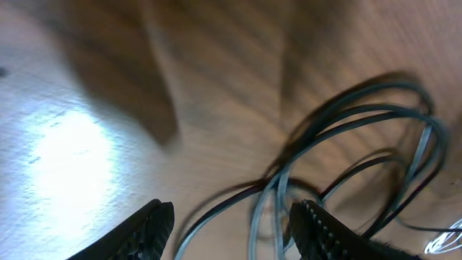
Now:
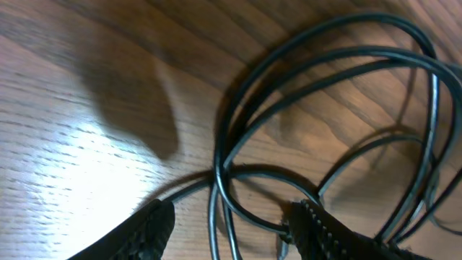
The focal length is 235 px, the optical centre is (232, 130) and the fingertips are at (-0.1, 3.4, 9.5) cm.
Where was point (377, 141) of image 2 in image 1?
[372, 160]
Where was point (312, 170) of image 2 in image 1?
[322, 181]
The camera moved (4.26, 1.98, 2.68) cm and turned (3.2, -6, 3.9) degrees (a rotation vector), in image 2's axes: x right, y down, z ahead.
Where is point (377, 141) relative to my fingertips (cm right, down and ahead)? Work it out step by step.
Match in image 1: (372, 160)
Lens distortion: small
Corrected for the turn = (372, 160) rotated by (-3.2, 6, -3.9) degrees = (411, 165)
Shift in x = 411 - 377 = 34 px
Pixels from centre = 411 - 232 = 179 px
Depth = (focal length · move right - pixels from centre · move ahead) / shift = (235 · 4.26 - 179 · 2.68) / 34 = (1001.1 - 479.72) / 34 = 521.38 / 34 = 15.3 cm
Right of the camera = (x - centre x) · depth / focal length = (377 - 232) · 15.3 / 235 = 9.4 cm
Down from the camera = (y - centre y) · depth / focal length = (141 - 130) · 15.3 / 235 = 0.7 cm
From the fingertips = (right, down, depth) - fingertips = (9.4, 0.7, 15.3) - (-0.1, 3.4, 9.5) = (9.5, -2.7, 5.8) cm
Would closing now pinch that exact spot? no
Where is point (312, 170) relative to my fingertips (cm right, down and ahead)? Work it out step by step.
Match in image 1: (322, 181)
Lens distortion: small
Corrected for the turn = (322, 181) rotated by (-3.2, 6, -3.9) degrees = (357, 190)
Shift in x = 357 - 312 = 45 px
Pixels from centre = 357 - 232 = 125 px
Depth = (focal length · move right - pixels from centre · move ahead) / shift = (235 · 4.26 - 125 · 2.68) / 45 = (1001.1 - 335) / 45 = 666.1 / 45 = 14.8 cm
Right of the camera = (x - centre x) · depth / focal length = (312 - 232) · 14.8 / 235 = 5.0 cm
Down from the camera = (y - centre y) · depth / focal length = (170 - 130) · 14.8 / 235 = 2.5 cm
From the fingertips = (right, down, depth) - fingertips = (5.0, 2.5, 14.8) - (-0.1, 3.4, 9.5) = (5.1, -0.9, 5.3) cm
Would closing now pinch that exact spot? no
